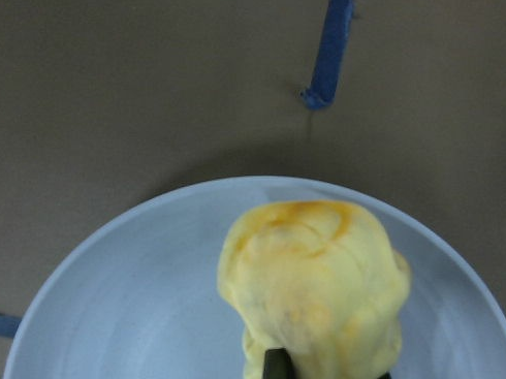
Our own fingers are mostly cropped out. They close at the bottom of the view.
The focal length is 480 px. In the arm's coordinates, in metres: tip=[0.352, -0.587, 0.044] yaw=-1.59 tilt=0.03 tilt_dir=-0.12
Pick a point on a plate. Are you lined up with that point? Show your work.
Plate: at (126, 344)
Where the gripper would land: (323, 378)
Offset right in the image ≈ -0.079 m
Offset up in the image ≈ -0.001 m
Image right, in the arm's axes = (cos(yaw), sin(yaw)) = (cos(-1.59), sin(-1.59)) = (-0.019, -1.000)
Image up, in the arm's axes = (-sin(yaw), cos(yaw)) = (1.000, -0.019)
Move = offset right * image right + offset up * image up = -0.079 * (-0.019, -1.000) + (-0.001) * (1.000, -0.019) = (0.001, 0.079) m
Goal = tip + move = (0.352, -0.587) + (0.001, 0.079) = (0.353, -0.508) m
Distance to move = sqrt(0.001^2 + 0.079^2) = 0.079 m
Lined up (within 0.02 m)? 0.079 >= 0.02, so no
